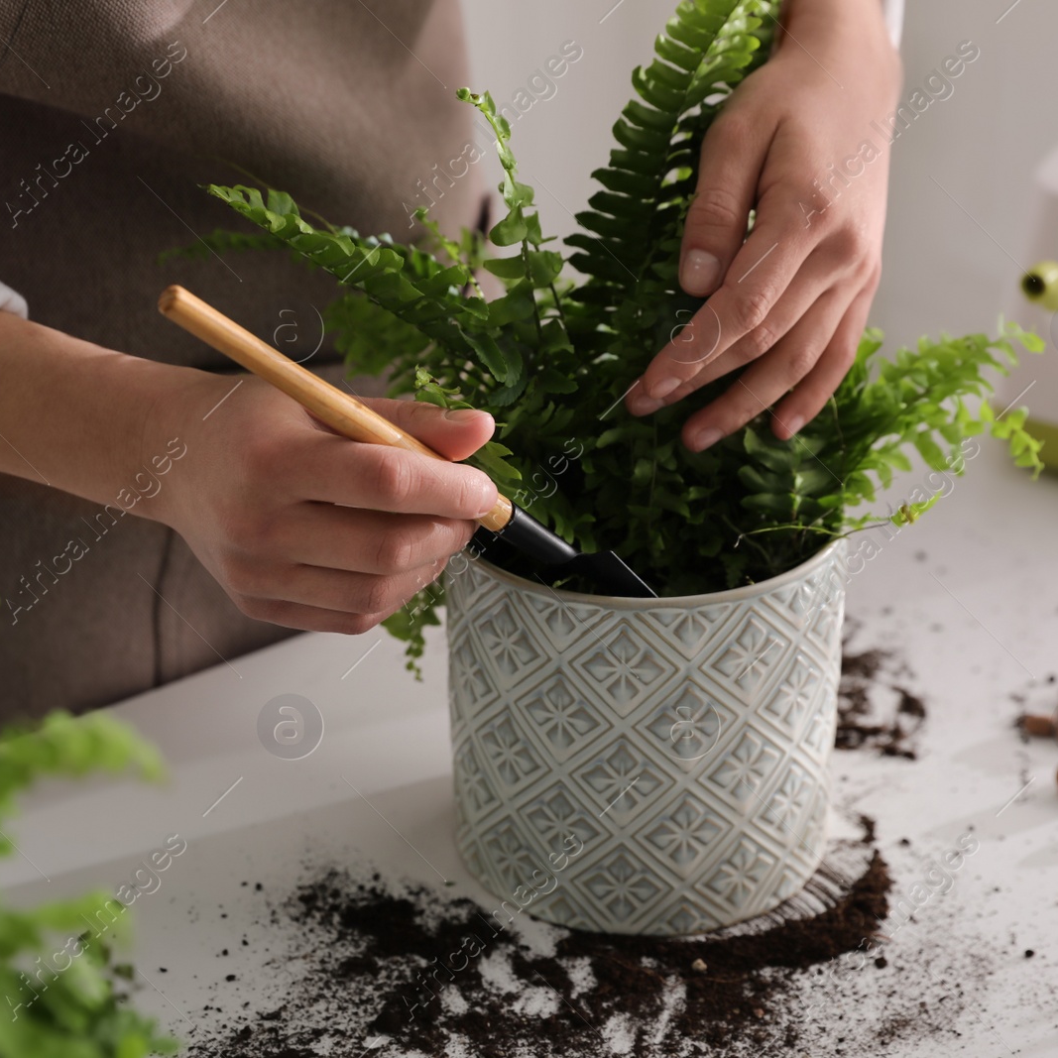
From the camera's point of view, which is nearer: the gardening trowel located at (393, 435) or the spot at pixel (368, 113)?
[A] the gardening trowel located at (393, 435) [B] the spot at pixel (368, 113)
[A] the gardening trowel located at (393, 435)
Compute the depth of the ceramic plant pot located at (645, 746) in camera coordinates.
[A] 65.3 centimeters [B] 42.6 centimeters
[A] 65.3 centimeters
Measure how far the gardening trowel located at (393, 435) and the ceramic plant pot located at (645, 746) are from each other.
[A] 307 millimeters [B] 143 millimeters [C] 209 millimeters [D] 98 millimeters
[B] 143 millimeters
